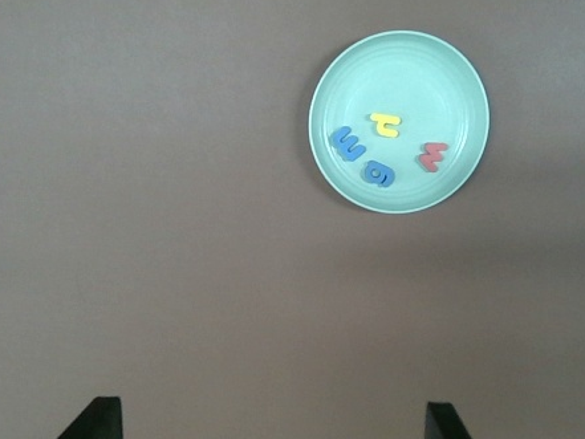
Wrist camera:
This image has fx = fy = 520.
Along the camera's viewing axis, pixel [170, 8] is 57.8 centimeters out.
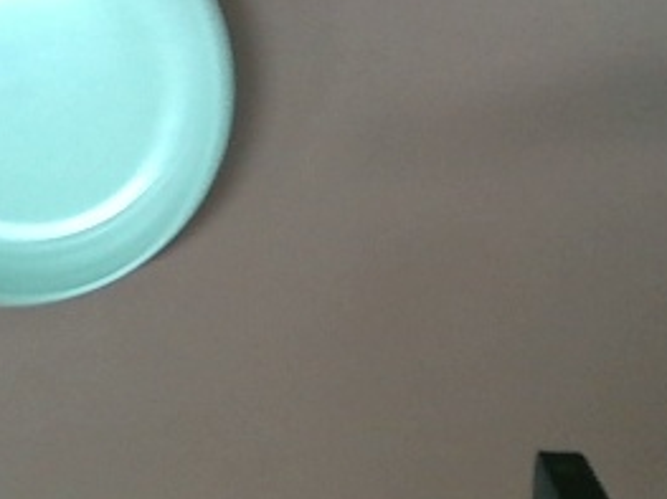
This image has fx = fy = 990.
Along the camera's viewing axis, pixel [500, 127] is 44.9 centimeters out.
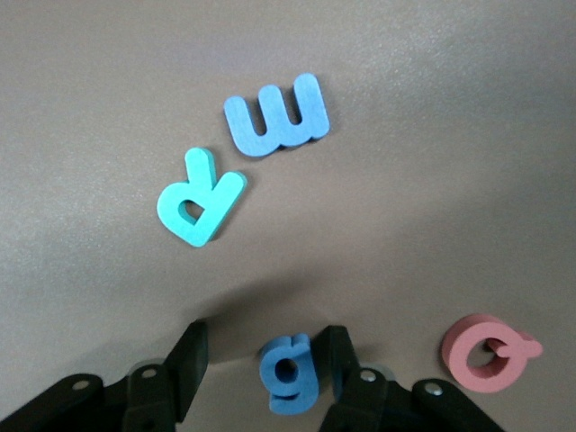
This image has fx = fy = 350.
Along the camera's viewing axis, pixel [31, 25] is 13.3 centimeters out.
